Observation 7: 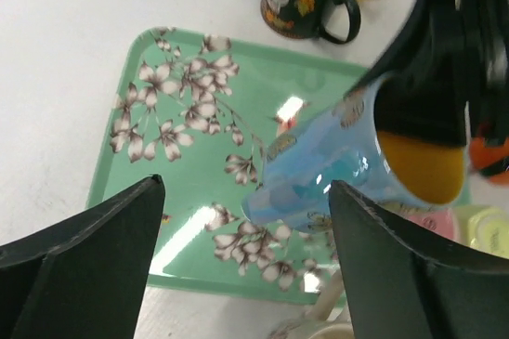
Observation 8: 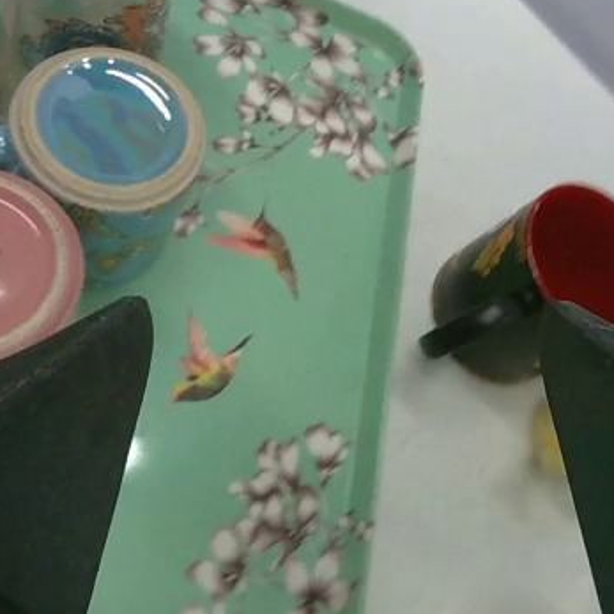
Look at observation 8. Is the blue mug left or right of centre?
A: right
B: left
B
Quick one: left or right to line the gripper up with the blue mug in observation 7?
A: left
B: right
B
